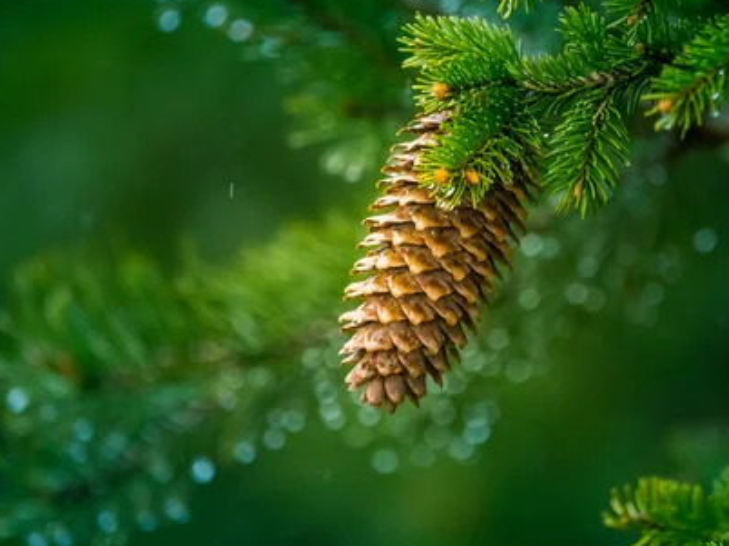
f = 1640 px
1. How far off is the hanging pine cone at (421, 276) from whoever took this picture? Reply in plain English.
576mm.
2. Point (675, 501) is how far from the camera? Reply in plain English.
639mm or so.
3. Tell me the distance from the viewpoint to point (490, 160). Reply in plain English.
550mm from the camera.
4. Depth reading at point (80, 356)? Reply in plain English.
That's 841mm.
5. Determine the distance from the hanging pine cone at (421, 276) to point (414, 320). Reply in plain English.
About 16mm, straight-line.
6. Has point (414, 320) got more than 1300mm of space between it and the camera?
No
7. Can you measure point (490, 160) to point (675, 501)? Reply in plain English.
approx 174mm
